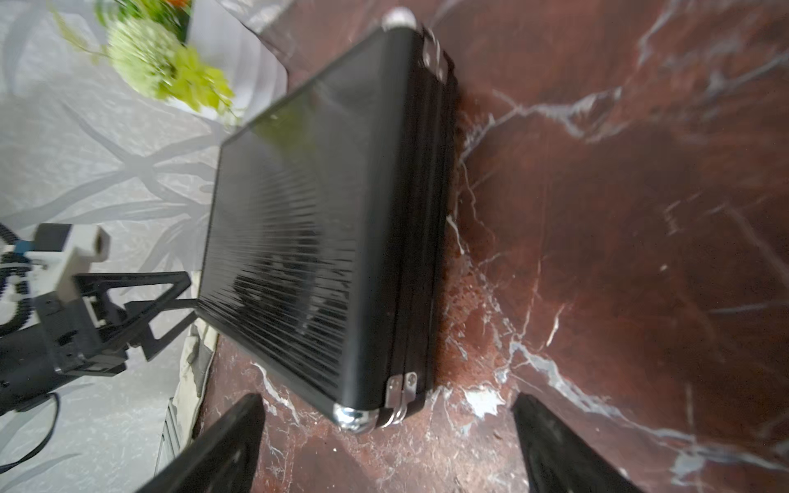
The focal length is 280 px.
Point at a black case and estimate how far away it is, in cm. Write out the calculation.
Position in the image: (321, 290)
Edges: (309, 402), (343, 55)
Apparent size = sqrt((343 - 309)^2 + (402 - 55)^2) = 349 px
True size: about 19.0 cm
Depth = focal length * true size / apparent size = 280 * 19.0 / 349 = 15.2 cm
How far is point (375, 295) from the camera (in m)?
0.133
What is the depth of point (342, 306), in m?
0.139
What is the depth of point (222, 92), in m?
0.262
